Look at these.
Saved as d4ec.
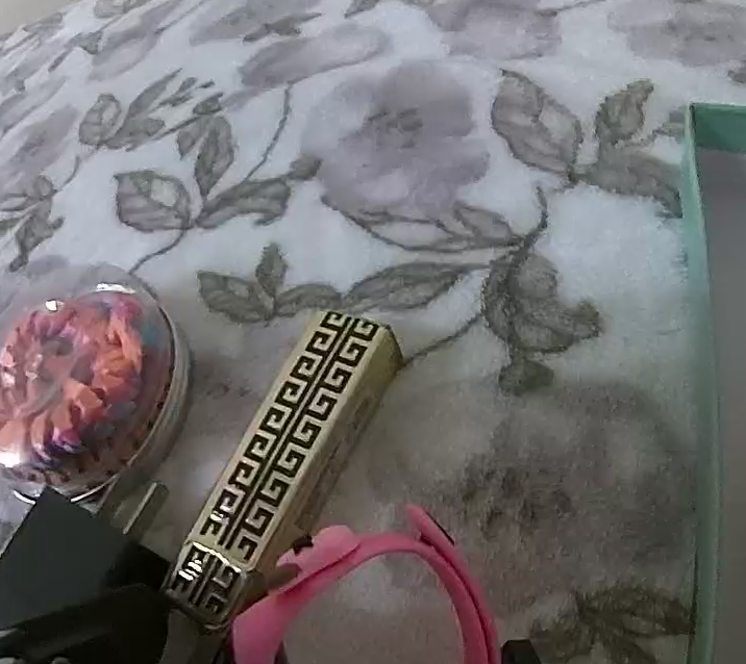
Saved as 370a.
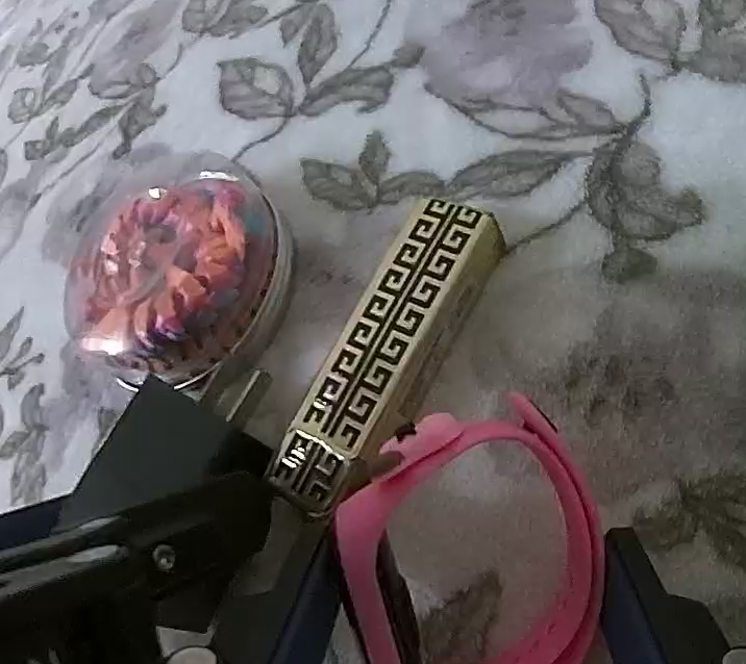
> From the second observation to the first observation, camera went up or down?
up
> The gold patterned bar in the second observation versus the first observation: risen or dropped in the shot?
risen
